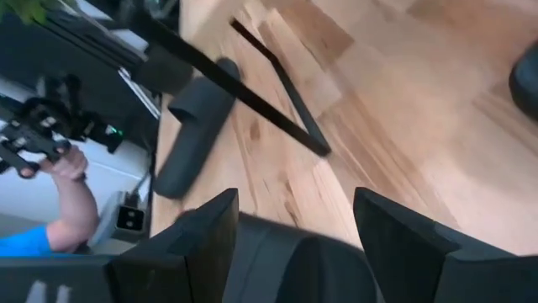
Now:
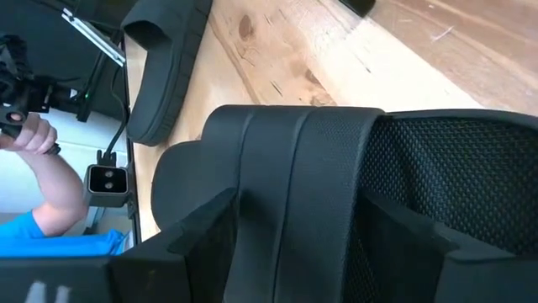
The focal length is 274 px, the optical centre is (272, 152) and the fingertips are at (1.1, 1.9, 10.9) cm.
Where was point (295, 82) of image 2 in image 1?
[278, 185]
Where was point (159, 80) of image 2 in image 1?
[186, 150]
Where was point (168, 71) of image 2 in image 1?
[194, 146]
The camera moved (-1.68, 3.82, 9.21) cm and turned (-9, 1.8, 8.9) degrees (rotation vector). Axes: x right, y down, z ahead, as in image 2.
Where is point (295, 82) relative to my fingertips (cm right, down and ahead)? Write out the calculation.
Same point in image 1: (278, 185)
Lens distortion: small
With the camera's turn undone = (278, 185) rotated by (9, -1.8, -8.9) degrees = (271, 141)
Parallax in y = 141 - 82 = 59 px
Pixels from centre = 141 - 152 = -11 px
Depth = (focal length * move down - pixels from centre * move ahead) / parallax = (274 * 3.82 - (-11) * 9.21) / 59 = (1046.68 - (-101.31)) / 59 = 1147.99 / 59 = 19.5 cm
Right of the camera = (x - centre x) * depth / focal length = (295 - 272) * 19.5 / 274 = 1.6 cm
Down from the camera = (y - centre y) * depth / focal length = (82 - 152) * 19.5 / 274 = -5.0 cm
Offset = (right, down, depth) - fingertips = (1.6, -5.0, 19.5) - (1.1, 1.9, 10.9) = (0.5, -6.9, 8.6) cm
If I closed now, would that point be between the fingertips? no
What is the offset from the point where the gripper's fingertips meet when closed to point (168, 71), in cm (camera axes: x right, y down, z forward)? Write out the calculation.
Same point in image 1: (194, 146)
Lens distortion: small
With the camera's turn undone = (194, 146) rotated by (9, -1.8, -8.9) degrees = (180, 116)
Parallax in y = 116 - 71 = 45 px
Pixels from centre = 116 - 152 = -36 px
Depth = (focal length * move down - pixels from centre * move ahead) / parallax = (274 * 3.82 - (-36) * 9.21) / 45 = (1046.68 - (-331.56)) / 45 = 1378.24 / 45 = 30.6 cm
Right of the camera = (x - centre x) * depth / focal length = (168 - 272) * 30.6 / 274 = -11.6 cm
Down from the camera = (y - centre y) * depth / focal length = (71 - 152) * 30.6 / 274 = -9.0 cm
Offset = (right, down, depth) - fingertips = (-11.6, -9.0, 30.6) - (1.1, 1.9, 10.9) = (-12.7, -10.9, 19.7) cm
If I closed now, would that point be between the fingertips? no
